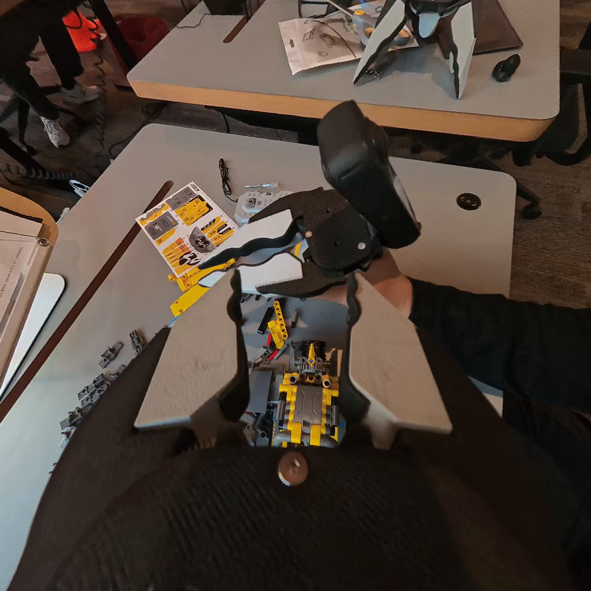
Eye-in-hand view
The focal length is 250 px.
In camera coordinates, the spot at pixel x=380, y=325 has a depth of 9.2 cm.
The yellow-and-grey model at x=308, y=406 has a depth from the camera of 21.8 cm.
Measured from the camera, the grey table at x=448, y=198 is 39.6 cm away.
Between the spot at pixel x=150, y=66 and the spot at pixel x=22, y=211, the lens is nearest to the spot at pixel x=22, y=211.
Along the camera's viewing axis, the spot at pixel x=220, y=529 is 4.2 cm out.
